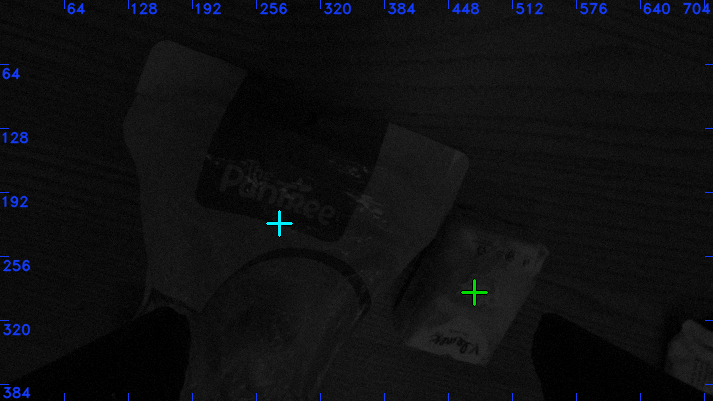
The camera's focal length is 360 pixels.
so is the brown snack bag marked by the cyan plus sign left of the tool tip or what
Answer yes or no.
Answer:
yes
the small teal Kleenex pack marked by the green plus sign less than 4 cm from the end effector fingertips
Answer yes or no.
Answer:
no
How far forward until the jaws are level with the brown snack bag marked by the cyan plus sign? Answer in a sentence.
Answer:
The brown snack bag marked by the cyan plus sign lies ahead of the gripper tips, along the gripper axis, by 7.8 cm.
